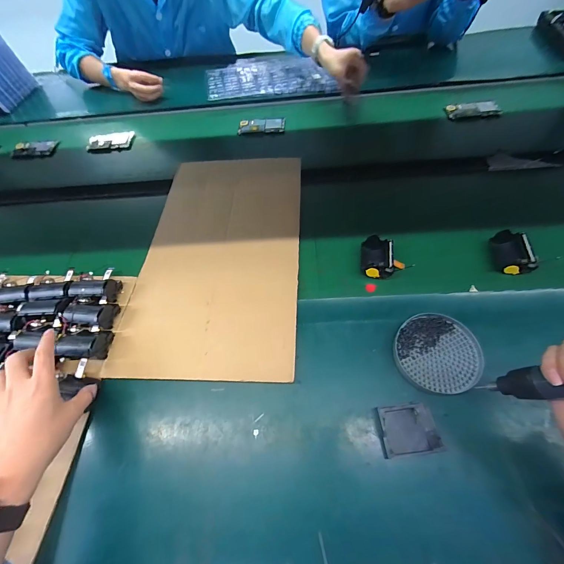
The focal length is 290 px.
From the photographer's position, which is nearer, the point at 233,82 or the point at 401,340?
the point at 401,340

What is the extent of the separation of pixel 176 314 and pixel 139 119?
0.67 metres

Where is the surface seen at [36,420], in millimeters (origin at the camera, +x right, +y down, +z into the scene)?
(-273, 154, 325)

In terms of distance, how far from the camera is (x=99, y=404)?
43.8cm

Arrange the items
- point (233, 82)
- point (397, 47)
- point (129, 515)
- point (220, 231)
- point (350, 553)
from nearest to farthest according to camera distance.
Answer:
1. point (350, 553)
2. point (129, 515)
3. point (220, 231)
4. point (233, 82)
5. point (397, 47)

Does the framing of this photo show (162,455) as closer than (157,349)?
Yes

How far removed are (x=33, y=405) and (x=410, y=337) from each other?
1.597 ft

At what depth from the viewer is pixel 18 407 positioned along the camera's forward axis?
32.9 cm

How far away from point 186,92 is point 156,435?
0.89m

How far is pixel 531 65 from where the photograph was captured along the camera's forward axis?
90.0 centimetres

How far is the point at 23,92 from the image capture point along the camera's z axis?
981 mm

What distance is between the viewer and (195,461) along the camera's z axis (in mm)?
396

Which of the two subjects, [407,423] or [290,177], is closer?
[407,423]

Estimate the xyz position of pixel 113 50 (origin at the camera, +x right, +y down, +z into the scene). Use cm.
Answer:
(-58.1, -79.9, 101.3)

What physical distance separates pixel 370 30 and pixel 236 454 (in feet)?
3.56

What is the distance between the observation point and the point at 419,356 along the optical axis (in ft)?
1.38

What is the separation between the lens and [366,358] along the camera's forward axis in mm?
434

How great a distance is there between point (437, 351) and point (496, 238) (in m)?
0.25

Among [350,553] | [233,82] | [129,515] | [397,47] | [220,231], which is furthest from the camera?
[397,47]

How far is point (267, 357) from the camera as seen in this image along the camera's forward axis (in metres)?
0.44

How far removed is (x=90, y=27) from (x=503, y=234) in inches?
50.77

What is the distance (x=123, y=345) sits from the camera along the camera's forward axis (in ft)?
1.57

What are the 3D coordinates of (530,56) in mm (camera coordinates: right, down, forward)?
(771, -700, 908)
